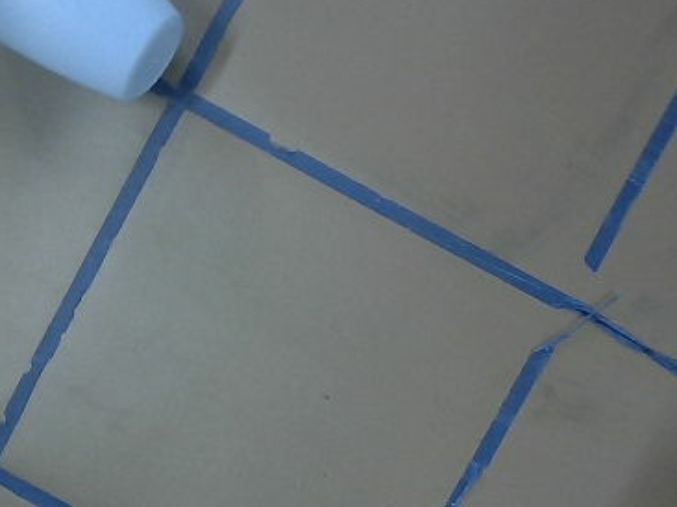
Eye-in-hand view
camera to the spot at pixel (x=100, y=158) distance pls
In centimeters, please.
49.4
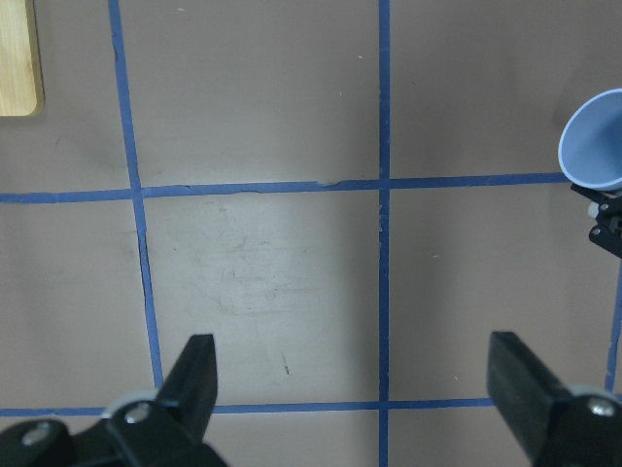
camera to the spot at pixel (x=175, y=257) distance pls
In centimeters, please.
44.8
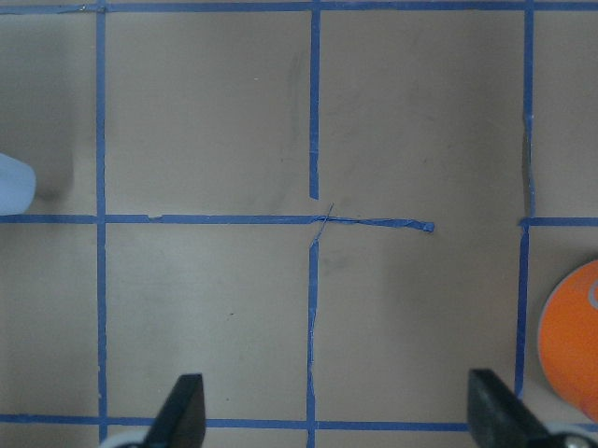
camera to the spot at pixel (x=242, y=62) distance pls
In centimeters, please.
48.5
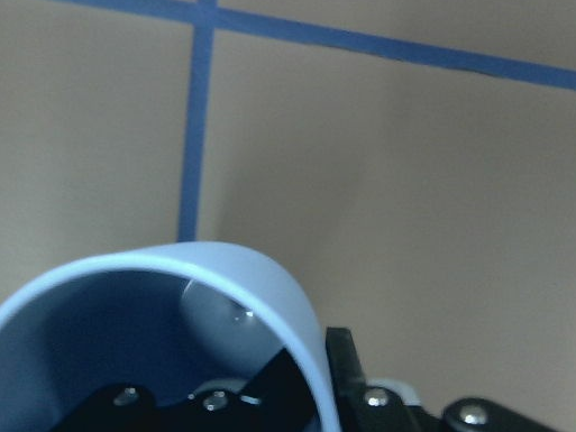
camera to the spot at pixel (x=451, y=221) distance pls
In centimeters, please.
27.5
